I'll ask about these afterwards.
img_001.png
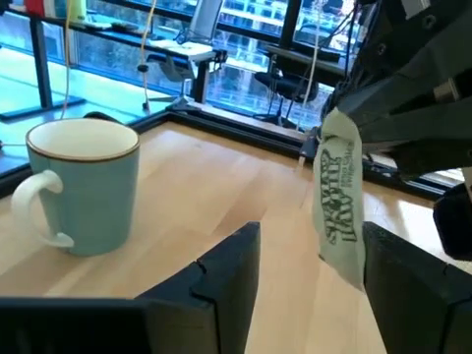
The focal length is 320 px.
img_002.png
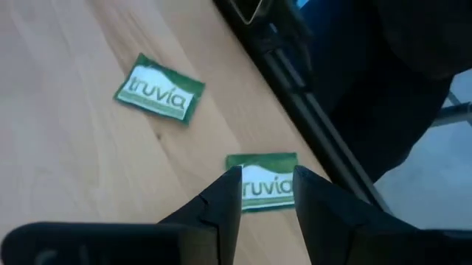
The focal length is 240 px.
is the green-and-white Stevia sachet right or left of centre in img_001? right
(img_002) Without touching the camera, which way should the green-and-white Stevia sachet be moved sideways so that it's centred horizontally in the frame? right
